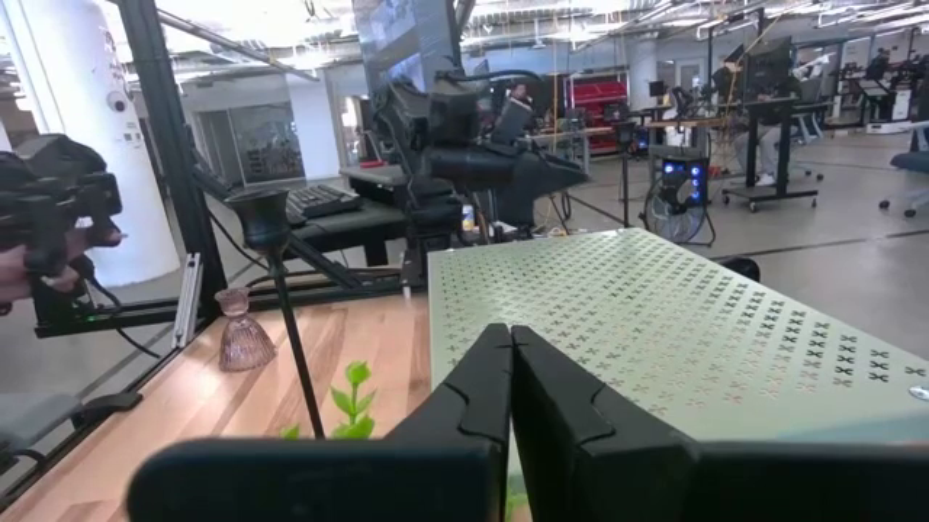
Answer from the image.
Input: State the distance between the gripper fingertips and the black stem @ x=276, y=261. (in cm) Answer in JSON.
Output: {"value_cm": 18.3}
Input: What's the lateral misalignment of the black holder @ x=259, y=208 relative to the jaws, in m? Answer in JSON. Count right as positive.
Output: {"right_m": -0.116}
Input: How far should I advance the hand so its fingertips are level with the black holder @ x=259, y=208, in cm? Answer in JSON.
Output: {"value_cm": 13.8}
